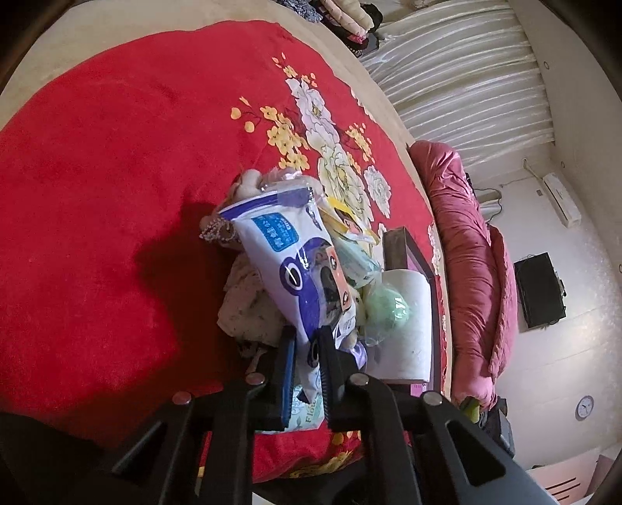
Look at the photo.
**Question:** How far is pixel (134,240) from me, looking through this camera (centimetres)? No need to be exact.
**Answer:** It's roughly 11 cm from the lens.

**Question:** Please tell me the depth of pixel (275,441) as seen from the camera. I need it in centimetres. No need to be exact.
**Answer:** It's about 14 cm away.

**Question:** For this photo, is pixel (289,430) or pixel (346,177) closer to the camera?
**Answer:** That's pixel (289,430).

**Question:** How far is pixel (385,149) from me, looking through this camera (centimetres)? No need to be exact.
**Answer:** Roughly 57 cm.

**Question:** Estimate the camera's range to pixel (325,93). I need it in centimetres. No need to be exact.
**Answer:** Roughly 39 cm.

